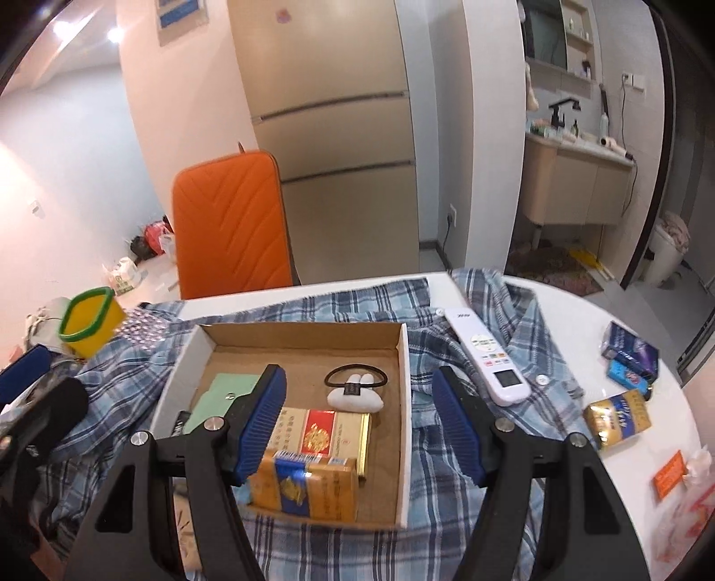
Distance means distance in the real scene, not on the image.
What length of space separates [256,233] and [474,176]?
0.877 meters

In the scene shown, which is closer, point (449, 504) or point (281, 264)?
point (449, 504)

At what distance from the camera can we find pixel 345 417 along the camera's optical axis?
0.217 metres

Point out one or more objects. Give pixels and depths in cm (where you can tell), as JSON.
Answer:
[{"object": "white bunny", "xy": [356, 402], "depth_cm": 21.8}, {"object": "green cloth", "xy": [219, 393], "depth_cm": 24.7}, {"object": "white remote", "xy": [485, 355], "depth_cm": 23.8}, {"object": "blue plaid shirt", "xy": [452, 528]}, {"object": "open cardboard box", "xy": [405, 402], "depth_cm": 20.6}]

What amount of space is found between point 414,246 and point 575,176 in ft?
2.874

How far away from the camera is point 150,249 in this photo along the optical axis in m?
2.287

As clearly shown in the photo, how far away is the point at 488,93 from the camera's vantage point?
70.6 centimetres

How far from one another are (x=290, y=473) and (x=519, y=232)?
74.16 inches

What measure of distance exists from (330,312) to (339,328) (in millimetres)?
72

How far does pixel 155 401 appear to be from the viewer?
26.4 centimetres

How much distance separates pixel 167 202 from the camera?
1.370 m

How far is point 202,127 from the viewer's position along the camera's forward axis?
3.600ft

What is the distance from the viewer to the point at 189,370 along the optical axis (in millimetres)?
267

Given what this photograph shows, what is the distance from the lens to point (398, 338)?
0.276 m

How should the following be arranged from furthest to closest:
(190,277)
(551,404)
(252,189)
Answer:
(190,277), (252,189), (551,404)

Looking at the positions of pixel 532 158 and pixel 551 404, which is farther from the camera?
pixel 532 158

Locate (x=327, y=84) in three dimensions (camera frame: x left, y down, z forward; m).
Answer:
(0.090, -0.666, 0.658)

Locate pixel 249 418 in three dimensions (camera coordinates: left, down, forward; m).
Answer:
(0.034, 0.038, 0.076)
